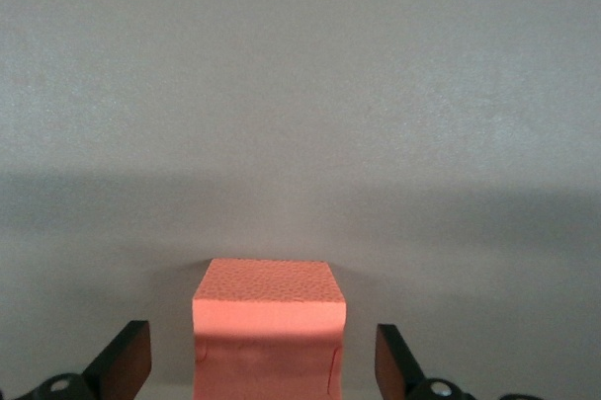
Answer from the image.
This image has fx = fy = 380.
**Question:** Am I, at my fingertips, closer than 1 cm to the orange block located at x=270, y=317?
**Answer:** nope

